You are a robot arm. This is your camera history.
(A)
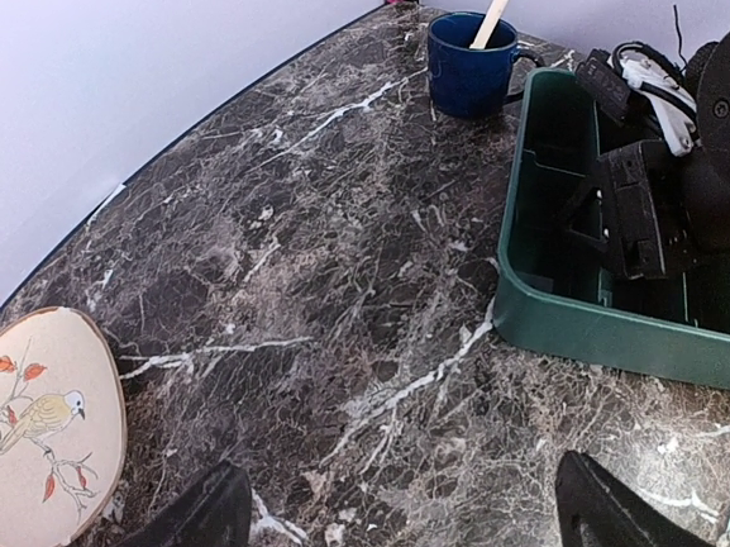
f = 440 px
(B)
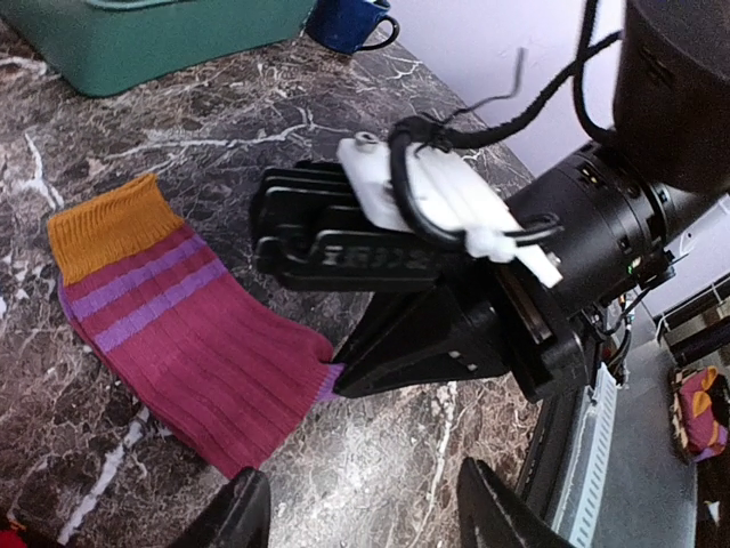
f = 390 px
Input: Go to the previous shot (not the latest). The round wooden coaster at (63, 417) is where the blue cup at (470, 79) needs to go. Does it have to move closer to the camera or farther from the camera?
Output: closer
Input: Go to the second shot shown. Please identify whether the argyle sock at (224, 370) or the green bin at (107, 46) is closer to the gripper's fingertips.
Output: argyle sock
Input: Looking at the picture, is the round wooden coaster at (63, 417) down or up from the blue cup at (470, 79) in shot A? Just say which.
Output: down
